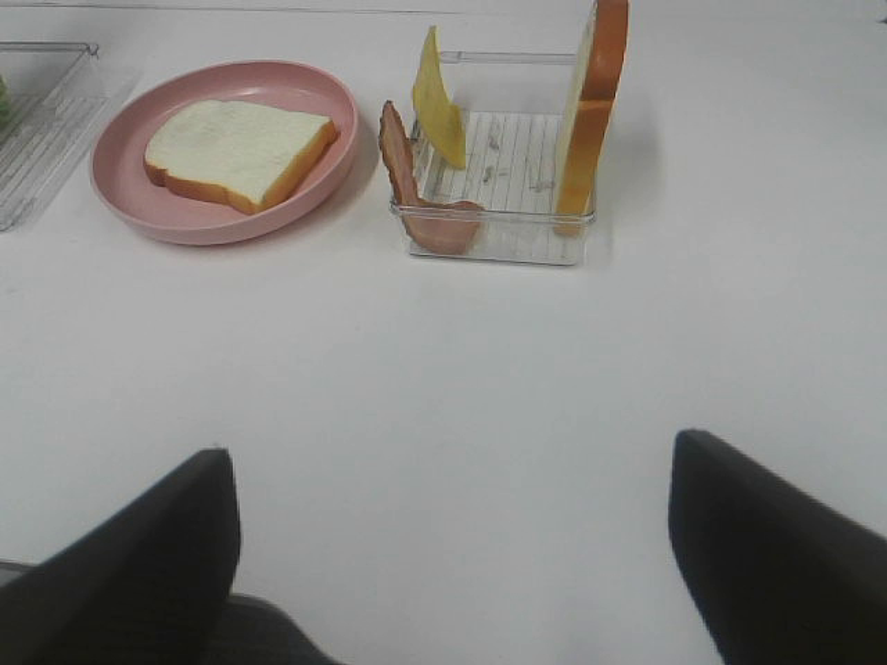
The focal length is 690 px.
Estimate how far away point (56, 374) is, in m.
0.441
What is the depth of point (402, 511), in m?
0.369
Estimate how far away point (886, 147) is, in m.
0.529
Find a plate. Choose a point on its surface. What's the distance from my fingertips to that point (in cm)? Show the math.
Where the fingertips would meet: pixel (444, 486), depth ≈ 12.0 cm
Plate: pixel (291, 86), depth ≈ 60.0 cm
Forward = object depth - fingertip depth = 60.0 - 12.0 = 48.0 cm
Right of the fingertips ≈ -13.1 cm
Down from the fingertips ≈ -22.1 cm
Straight-line distance = √(forward² + right² + down²) = √(48.0² + (-13.1)² + (-22.1)²) = 54.4 cm
